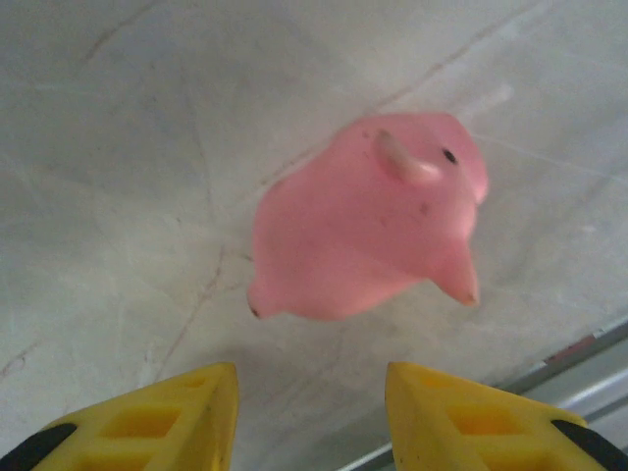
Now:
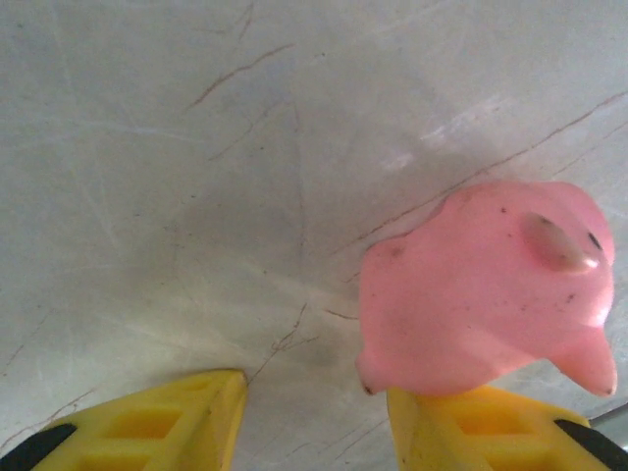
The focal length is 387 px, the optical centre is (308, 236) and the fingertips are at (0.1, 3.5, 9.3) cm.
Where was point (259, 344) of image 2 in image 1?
[186, 293]
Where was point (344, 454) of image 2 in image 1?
[290, 406]
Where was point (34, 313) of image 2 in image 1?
out of view
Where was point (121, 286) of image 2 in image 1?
[47, 238]
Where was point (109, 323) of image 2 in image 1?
[42, 276]
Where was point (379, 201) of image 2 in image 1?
[274, 144]
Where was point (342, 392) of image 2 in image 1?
[276, 342]
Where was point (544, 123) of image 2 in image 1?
[422, 59]
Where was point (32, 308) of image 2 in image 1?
out of view
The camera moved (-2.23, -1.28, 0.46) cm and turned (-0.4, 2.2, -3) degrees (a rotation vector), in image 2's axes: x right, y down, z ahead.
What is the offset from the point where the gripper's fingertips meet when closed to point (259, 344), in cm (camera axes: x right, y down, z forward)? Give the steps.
In image 1: (186, 293)
Lens distortion: small
Without the rotation = (186, 293) rotated by (0.4, -2.2, 3) degrees = (167, 284)
Parallax in x = 167 - 259 = -92 px
Pixels from centre = 167 - 308 = -141 px
Depth = (focal length · move right - pixels from centre · move ahead) / parallax = (387 · (-2.23) - (-141) · 0.46) / (-92) = (-863.01 - (-64.86)) / (-92) = -798.15 / (-92) = 8.7 cm
Right of the camera = (x - centre x) · depth / focal length = (259 - 308) · 8.7 / 387 = -1.1 cm
Down from the camera = (y - centre y) · depth / focal length = (344 - 236) · 8.7 / 387 = 2.4 cm
From the fingertips = (right, down, depth) - fingertips = (-1.1, 2.4, 8.7) - (0.1, 3.5, 9.3) = (-1.2, -1.1, -0.6) cm
Would closing now pinch that exact spot? maybe
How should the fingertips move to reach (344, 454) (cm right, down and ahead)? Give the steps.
In image 1: (290, 406)
Lens distortion: small
Without the rotation = (290, 406) rotated by (0.4, -2.2, 3) degrees = (266, 402)
Parallax in x = 266 - 344 = -78 px
Pixels from centre = 266 - 308 = -42 px
Depth = (focal length · move right - pixels from centre · move ahead) / parallax = (387 · (-2.23) - (-42) · 0.46) / (-78) = (-863.01 - (-19.32)) / (-78) = -843.69 / (-78) = 10.8 cm
Right of the camera = (x - centre x) · depth / focal length = (344 - 308) · 10.8 / 387 = 1.0 cm
Down from the camera = (y - centre y) · depth / focal length = (454 - 236) · 10.8 / 387 = 6.1 cm
From the fingertips = (right, down, depth) - fingertips = (1.0, 6.1, 10.8) - (0.1, 3.5, 9.3) = (0.9, 2.6, 1.5) cm
Would closing now pinch that exact spot? no
